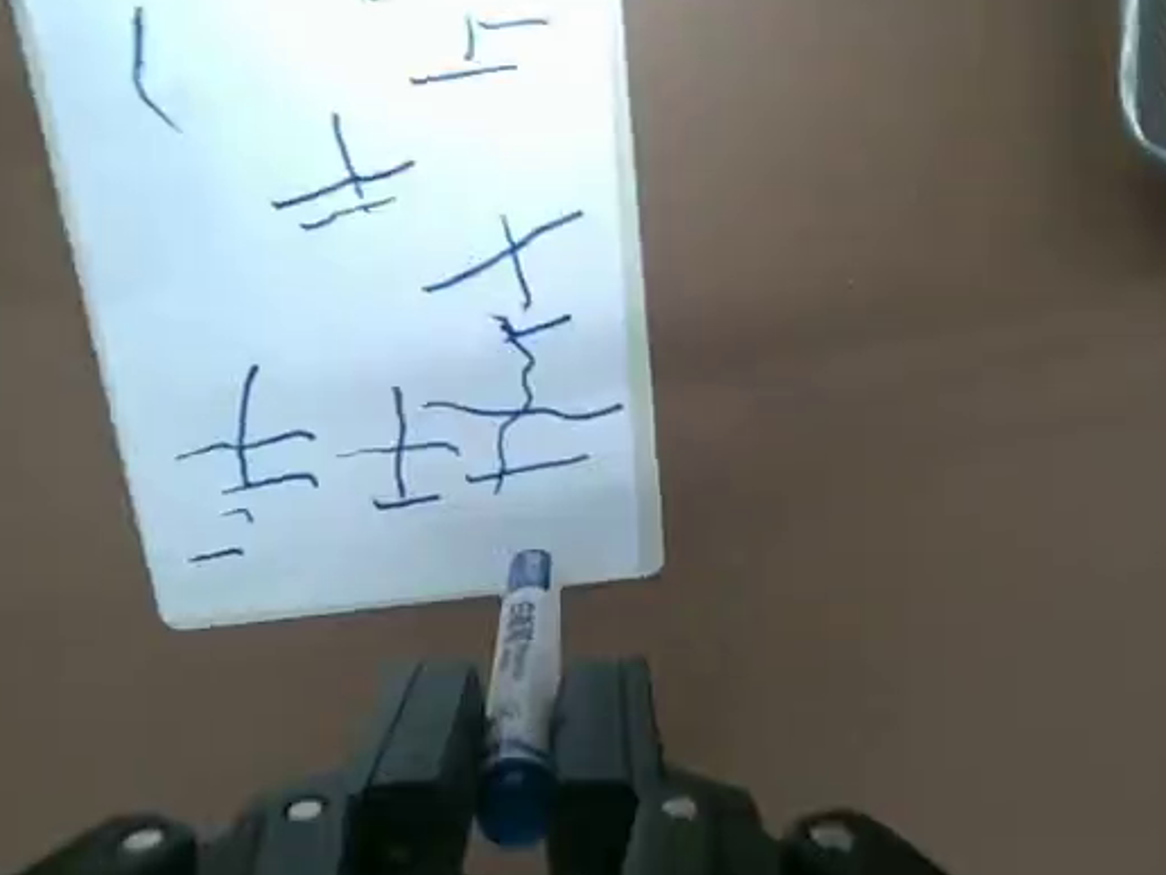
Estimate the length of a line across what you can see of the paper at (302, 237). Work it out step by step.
Real size ≈ 22.3 cm
Endpoints: (74, 255), (635, 212)
Apparent size = √((635 − 74)² + (255 − 212)²) = 563 px
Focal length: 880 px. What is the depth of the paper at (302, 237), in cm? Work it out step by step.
Distance from the camera = focal length × real size / apparent size = 880 × 22.3 / 563 = 34.9 cm
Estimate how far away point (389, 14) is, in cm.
32.7
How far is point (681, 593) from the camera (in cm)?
39.7
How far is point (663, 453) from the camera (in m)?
0.38
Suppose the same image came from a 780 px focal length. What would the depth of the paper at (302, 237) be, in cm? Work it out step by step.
Distance from the camera = focal length × real size / apparent size = 780 × 22.3 / 563 = 30.9 cm
